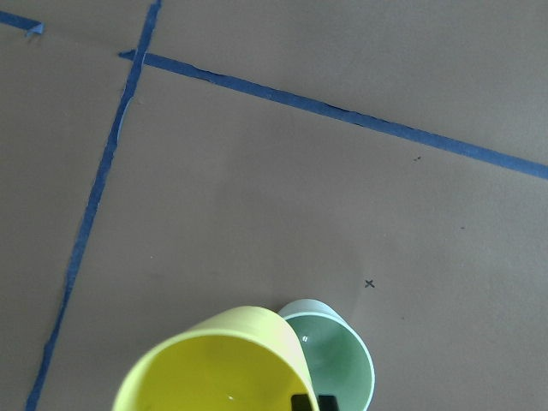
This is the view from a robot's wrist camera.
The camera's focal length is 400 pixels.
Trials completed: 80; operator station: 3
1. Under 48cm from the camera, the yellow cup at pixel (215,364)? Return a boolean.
true
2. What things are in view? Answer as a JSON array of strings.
["yellow cup", "pale green cup", "blue tape", "grey surface", "dark gripper tips"]
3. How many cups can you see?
Two cups
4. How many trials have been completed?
80 trials have been completed.
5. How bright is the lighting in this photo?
The lighting is rather dim and soft.
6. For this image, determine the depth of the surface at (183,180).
32.6cm
